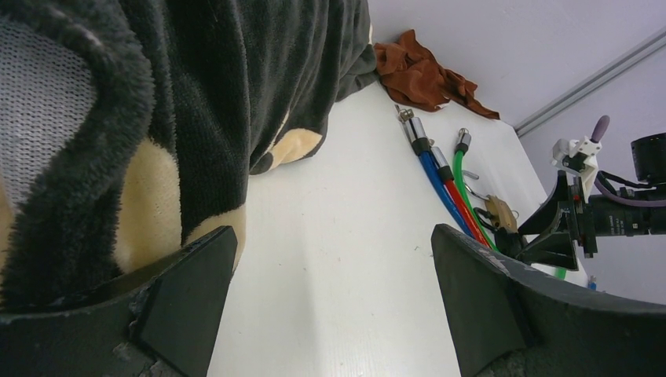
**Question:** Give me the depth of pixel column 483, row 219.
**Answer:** I'd say 55.3 cm.

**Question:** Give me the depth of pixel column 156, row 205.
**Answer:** I'd say 11.3 cm.

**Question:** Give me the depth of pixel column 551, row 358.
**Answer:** I'd say 6.7 cm.

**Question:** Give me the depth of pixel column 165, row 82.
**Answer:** I'd say 11.1 cm.

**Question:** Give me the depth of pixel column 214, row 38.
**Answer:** I'd say 13.6 cm.

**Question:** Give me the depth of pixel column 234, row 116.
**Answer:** I'd say 15.1 cm.

